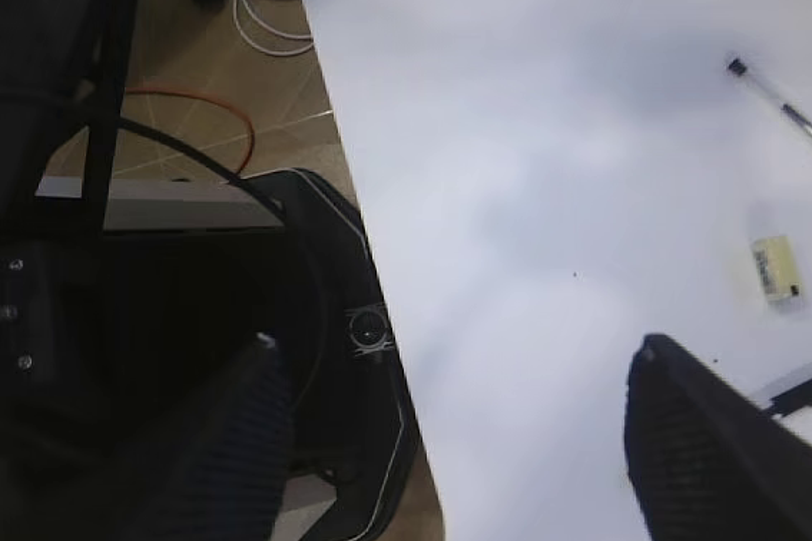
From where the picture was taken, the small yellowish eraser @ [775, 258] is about 36 centimetres away.
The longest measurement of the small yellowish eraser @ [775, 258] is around 3 centimetres.
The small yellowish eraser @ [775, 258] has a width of 2 centimetres.
